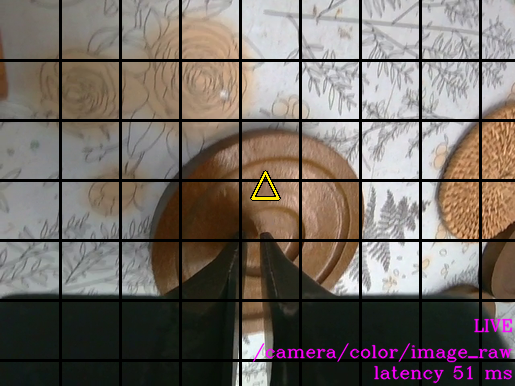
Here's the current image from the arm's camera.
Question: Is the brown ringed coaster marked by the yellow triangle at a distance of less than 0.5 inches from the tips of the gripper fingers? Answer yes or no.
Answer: No.

